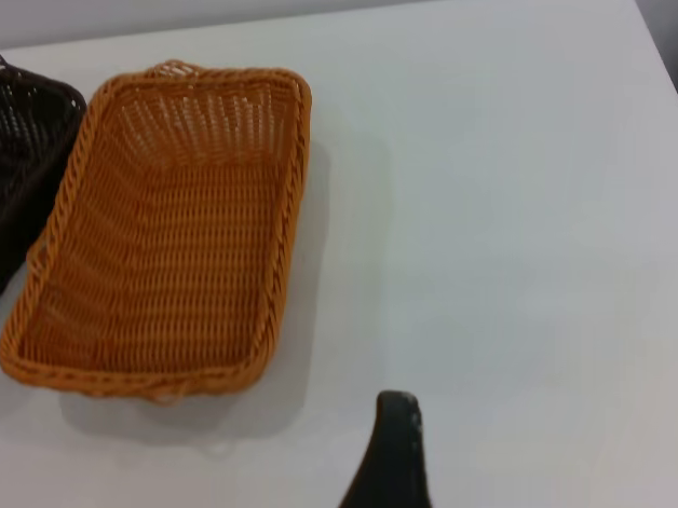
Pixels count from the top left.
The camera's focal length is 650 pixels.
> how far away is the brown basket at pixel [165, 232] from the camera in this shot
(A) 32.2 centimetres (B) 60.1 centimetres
B
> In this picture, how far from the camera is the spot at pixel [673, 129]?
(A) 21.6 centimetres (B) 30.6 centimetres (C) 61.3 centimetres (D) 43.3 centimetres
C
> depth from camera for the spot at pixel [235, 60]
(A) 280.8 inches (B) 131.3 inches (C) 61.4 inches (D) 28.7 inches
D
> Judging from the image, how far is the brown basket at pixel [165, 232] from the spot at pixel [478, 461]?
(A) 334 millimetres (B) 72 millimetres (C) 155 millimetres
A
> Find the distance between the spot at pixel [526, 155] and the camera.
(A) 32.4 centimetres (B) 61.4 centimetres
B
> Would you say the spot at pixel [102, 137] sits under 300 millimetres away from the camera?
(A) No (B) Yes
A
